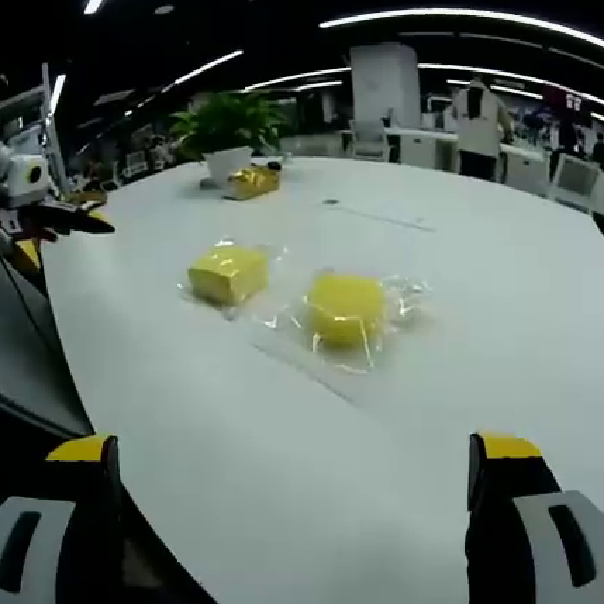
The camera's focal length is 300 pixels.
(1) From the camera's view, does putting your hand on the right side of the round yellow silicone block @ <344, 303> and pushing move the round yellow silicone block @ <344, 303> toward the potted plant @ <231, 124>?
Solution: yes
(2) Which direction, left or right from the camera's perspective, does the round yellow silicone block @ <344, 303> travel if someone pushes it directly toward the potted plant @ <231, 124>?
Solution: left
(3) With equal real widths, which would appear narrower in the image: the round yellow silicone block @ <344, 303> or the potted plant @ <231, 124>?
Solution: the potted plant
